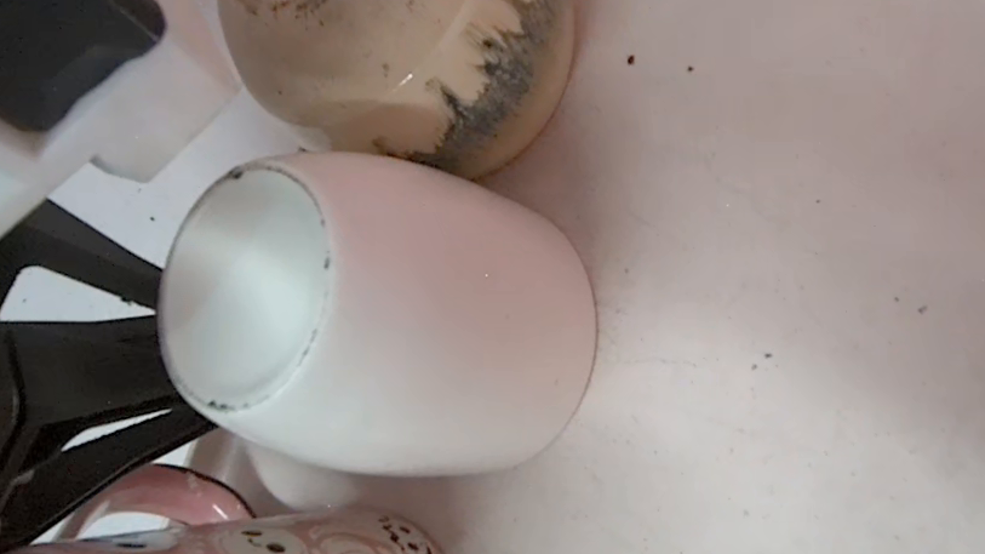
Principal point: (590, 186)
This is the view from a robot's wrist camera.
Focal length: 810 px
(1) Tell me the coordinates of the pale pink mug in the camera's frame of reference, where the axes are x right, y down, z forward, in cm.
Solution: (-3.3, 2.6, 18.5)
